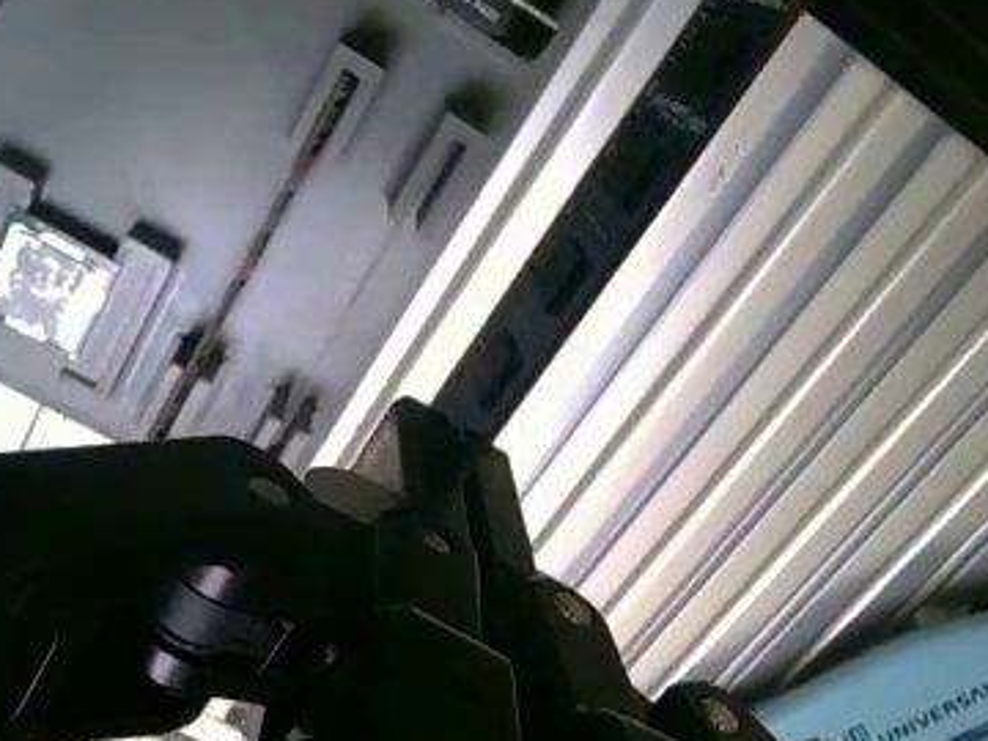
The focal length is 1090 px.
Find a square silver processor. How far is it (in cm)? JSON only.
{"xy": [45, 284], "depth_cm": 34.0}
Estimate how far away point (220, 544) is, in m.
0.10
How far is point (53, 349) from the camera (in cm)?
35.7
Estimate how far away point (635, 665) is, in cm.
42.8
